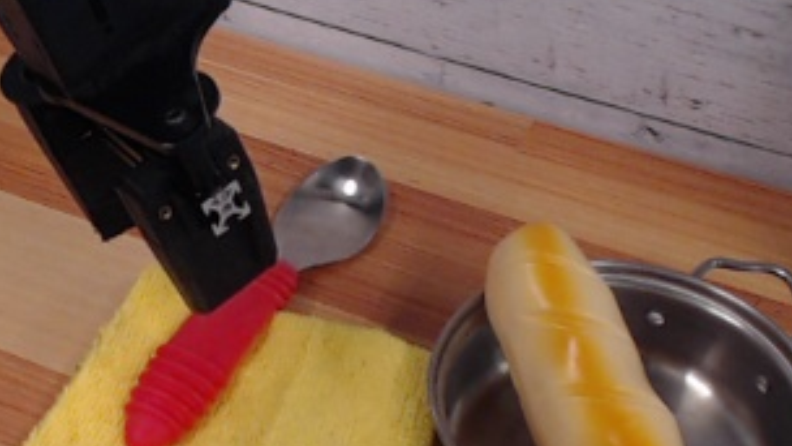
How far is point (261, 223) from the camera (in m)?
0.380
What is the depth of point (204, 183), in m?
0.353
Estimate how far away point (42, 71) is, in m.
0.376
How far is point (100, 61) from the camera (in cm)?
36.5
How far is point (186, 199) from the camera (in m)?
0.362
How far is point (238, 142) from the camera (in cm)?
36.2
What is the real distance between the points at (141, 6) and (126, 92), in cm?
2.1
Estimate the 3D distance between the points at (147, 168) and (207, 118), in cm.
2.5
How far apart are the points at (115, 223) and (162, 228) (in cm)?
7.6
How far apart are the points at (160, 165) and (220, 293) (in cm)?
4.4
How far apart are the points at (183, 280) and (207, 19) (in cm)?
6.2
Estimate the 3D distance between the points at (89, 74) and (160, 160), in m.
0.027
